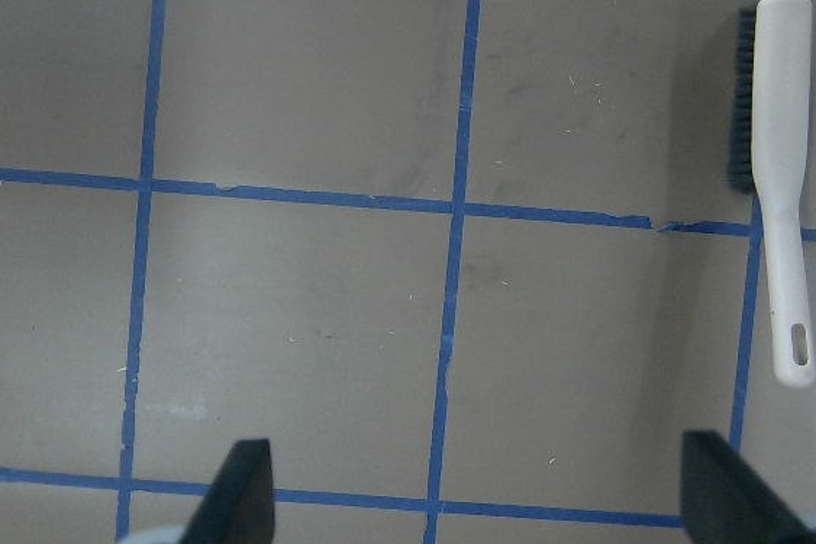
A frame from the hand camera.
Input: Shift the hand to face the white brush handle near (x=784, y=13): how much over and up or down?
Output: 240 mm right and 161 mm up, roughly.
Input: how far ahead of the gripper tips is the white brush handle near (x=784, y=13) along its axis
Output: About 333 mm.
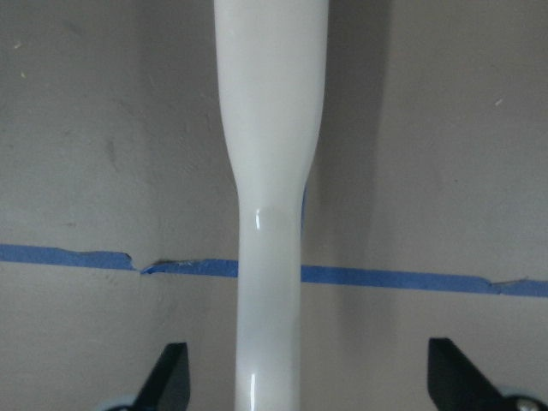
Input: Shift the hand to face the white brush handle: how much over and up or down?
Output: 13 mm left and 115 mm up, roughly.
